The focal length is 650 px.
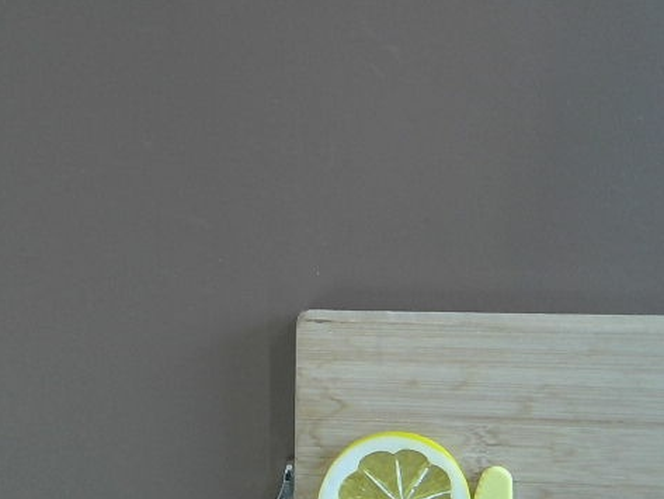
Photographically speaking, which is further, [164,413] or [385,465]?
[164,413]

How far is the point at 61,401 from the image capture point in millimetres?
272

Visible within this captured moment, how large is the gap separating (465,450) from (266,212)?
0.122 meters

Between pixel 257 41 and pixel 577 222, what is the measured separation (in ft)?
0.479

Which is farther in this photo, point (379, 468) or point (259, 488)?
point (259, 488)

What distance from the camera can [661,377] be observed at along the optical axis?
0.818ft

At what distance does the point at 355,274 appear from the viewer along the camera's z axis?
0.266 metres

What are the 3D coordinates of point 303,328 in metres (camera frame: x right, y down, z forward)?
(-0.011, 0.030, 0.250)

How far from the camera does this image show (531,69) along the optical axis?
25.8 centimetres

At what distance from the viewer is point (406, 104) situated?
260 millimetres

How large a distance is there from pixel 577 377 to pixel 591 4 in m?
0.143

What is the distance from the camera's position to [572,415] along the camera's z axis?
25.1cm

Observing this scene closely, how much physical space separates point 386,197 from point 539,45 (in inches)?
3.26

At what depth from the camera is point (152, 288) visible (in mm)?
268

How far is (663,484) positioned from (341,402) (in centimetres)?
12.7

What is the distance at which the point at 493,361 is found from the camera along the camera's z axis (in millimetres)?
250

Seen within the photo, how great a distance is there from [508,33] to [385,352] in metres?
0.132

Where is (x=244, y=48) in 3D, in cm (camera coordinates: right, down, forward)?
(-3.5, -8.0, 25.8)

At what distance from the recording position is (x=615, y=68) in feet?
0.845

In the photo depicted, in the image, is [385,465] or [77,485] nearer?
[385,465]

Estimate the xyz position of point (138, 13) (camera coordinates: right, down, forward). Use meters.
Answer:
(-0.077, -0.094, 0.258)
